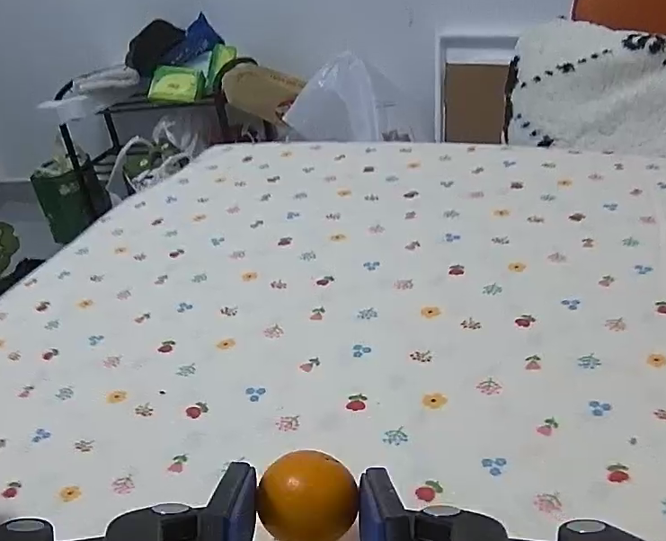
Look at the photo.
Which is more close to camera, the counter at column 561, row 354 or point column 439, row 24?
the counter at column 561, row 354
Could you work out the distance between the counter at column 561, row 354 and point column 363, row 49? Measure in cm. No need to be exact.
157 cm
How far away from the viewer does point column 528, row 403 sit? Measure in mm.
213 mm
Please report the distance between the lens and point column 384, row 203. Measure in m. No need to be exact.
0.35 m
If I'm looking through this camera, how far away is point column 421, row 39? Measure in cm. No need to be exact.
161 cm
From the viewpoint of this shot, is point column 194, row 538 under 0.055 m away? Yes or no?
no
